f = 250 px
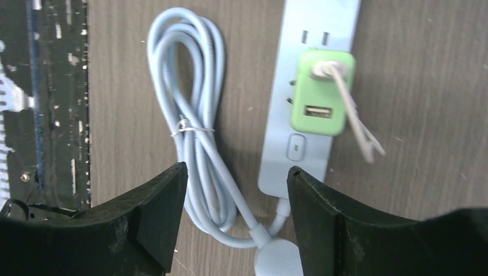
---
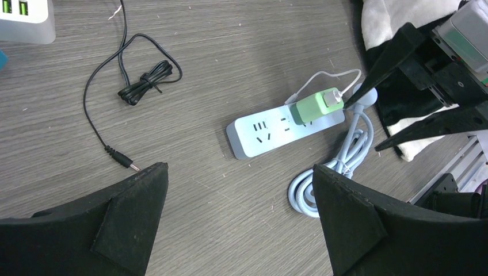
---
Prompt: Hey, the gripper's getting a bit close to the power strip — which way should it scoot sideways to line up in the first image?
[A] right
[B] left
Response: [A]

